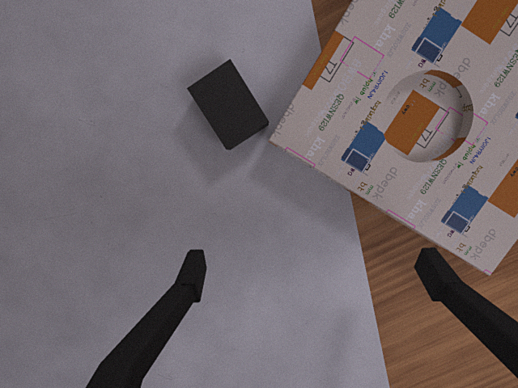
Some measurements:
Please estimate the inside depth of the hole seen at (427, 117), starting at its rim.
around 0.8 centimeters

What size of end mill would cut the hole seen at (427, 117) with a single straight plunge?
around 4.6 centimeters

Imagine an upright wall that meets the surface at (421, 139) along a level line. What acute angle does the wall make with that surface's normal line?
around 0°

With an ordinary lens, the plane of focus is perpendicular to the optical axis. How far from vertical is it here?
around 83°

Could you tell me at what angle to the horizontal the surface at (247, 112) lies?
around 0°

